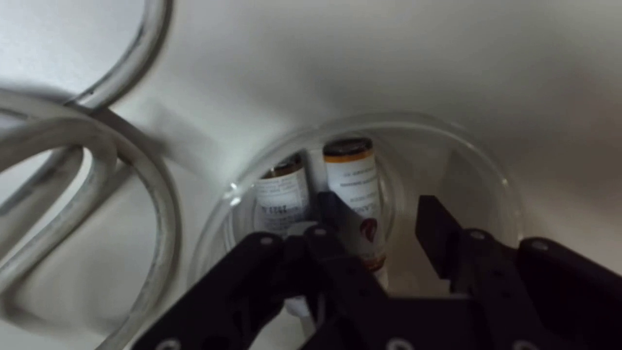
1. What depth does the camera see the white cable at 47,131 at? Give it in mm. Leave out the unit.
95
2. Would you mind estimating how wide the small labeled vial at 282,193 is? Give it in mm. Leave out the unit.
24
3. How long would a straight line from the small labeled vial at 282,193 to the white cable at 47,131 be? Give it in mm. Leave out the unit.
90
